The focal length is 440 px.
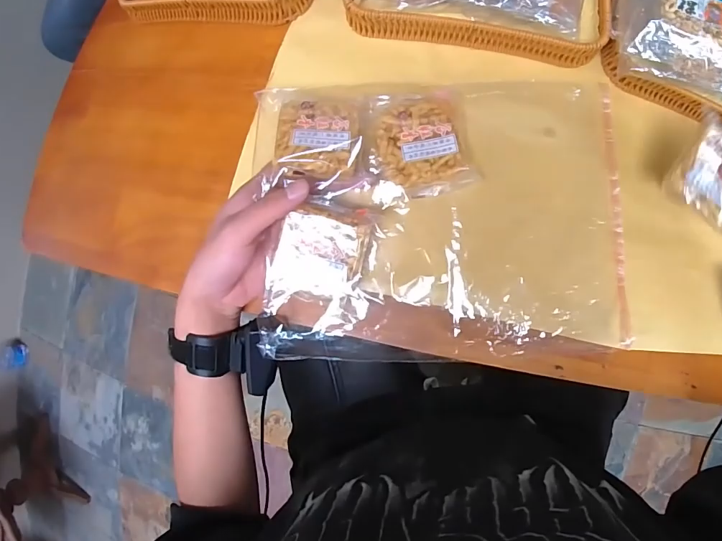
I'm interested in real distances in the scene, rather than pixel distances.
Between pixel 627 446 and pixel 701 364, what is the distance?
866 millimetres

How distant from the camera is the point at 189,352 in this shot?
1.144ft

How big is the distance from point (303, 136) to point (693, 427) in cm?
125.1

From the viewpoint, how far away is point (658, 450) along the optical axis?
3.098 feet

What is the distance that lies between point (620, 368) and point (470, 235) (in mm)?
184

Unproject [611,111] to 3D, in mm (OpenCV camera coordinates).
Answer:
(225, -158, 351)

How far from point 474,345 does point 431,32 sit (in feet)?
0.93

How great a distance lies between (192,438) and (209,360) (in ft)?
0.25

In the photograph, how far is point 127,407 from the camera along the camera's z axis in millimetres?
1182

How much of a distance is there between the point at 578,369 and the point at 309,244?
253 millimetres

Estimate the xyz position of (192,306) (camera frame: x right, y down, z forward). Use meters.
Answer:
(-0.139, 0.025, 0.343)

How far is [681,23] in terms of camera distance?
10.08 inches

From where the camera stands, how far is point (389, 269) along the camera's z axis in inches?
14.33

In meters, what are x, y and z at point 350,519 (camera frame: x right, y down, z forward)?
(-0.016, 0.169, 0.272)

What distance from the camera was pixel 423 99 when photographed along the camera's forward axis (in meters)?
0.35

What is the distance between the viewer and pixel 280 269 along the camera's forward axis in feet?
1.12

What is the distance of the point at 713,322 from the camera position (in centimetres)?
32.1

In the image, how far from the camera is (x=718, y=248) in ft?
1.07
